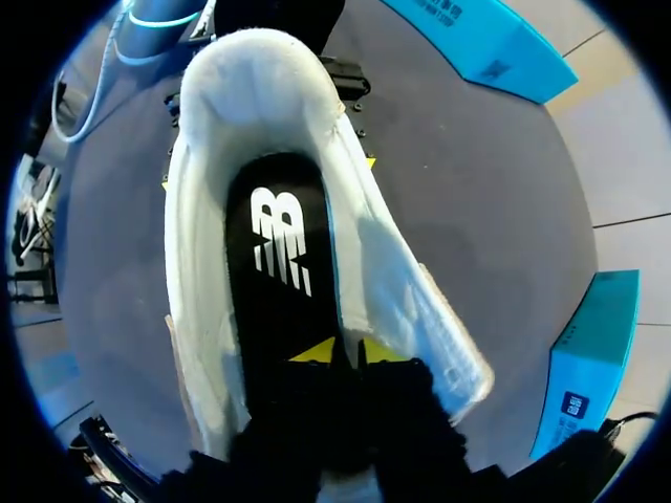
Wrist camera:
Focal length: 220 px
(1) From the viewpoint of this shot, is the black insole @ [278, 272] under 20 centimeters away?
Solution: yes
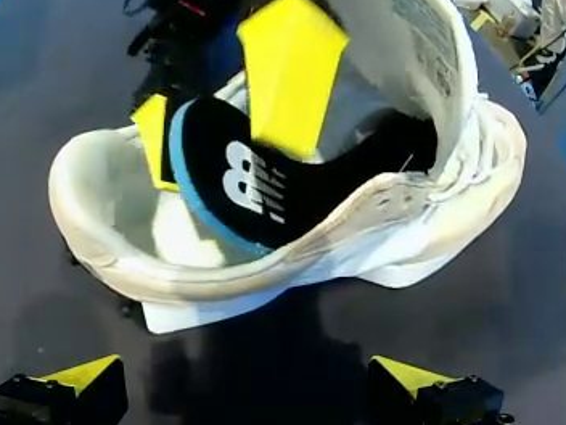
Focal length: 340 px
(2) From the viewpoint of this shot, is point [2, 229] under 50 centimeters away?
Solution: yes
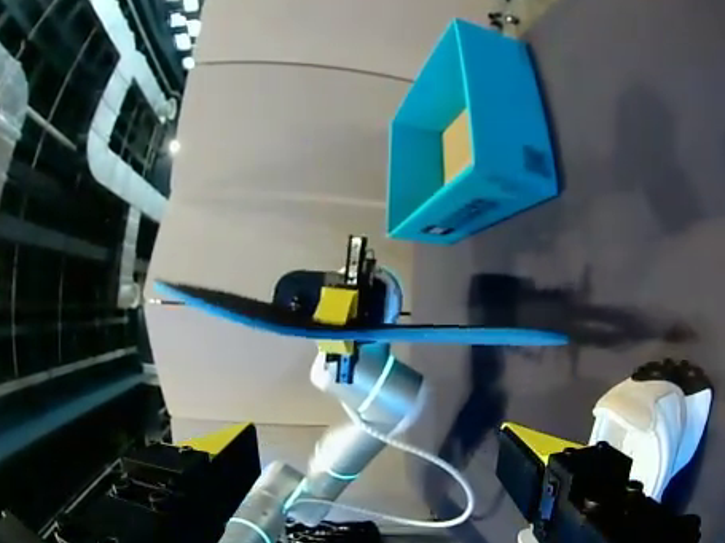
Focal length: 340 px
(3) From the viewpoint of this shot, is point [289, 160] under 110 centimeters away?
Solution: no
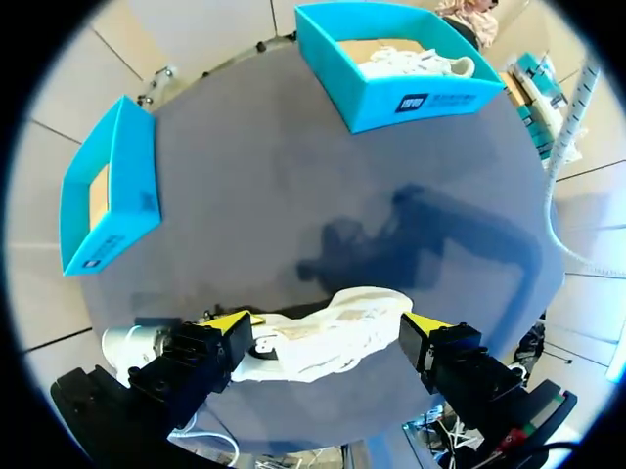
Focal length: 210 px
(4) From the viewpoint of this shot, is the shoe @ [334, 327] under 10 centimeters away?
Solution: no
